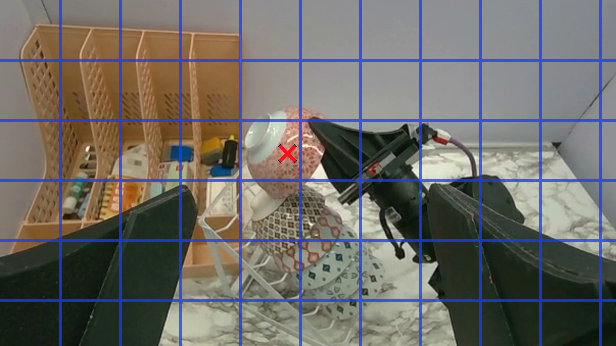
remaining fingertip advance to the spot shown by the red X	0.187 m
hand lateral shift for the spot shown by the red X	0.037 m to the left
